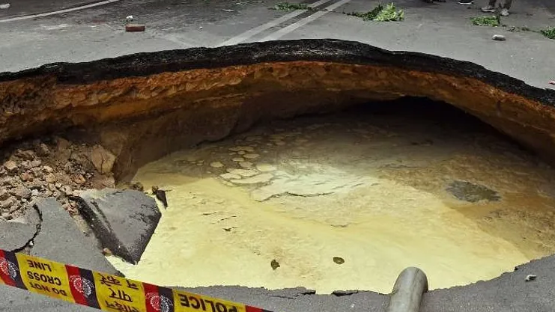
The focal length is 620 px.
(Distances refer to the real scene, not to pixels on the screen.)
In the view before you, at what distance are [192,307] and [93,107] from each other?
16.1ft

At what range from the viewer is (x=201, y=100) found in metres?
7.86

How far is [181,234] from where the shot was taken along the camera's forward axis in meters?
6.00

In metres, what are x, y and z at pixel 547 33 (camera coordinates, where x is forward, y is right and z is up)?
(9.08, 3.94, 1.80)

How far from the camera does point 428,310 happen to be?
10.2 feet

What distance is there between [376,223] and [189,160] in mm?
2809

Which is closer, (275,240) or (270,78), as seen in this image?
(275,240)

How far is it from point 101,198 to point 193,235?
947 mm

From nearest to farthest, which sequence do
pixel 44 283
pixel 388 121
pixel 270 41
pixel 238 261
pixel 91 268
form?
pixel 44 283 < pixel 91 268 < pixel 238 261 < pixel 270 41 < pixel 388 121

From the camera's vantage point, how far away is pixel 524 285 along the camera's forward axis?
330 centimetres

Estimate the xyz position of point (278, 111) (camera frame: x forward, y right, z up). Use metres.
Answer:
(9.17, 0.01, 0.67)

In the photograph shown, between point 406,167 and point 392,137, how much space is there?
118 centimetres

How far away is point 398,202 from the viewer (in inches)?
271

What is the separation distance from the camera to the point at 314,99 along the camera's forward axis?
9151mm

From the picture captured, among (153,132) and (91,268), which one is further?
(153,132)

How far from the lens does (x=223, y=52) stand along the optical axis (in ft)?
24.0

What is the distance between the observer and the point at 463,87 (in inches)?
283

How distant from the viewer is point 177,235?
5.97m

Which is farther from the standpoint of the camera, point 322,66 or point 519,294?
point 322,66

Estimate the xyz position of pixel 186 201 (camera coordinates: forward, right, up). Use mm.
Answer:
(6868, -999, -498)

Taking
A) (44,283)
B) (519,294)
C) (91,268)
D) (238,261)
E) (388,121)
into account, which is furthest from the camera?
(388,121)

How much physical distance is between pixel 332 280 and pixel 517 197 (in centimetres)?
292

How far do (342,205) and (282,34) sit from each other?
2.51 meters
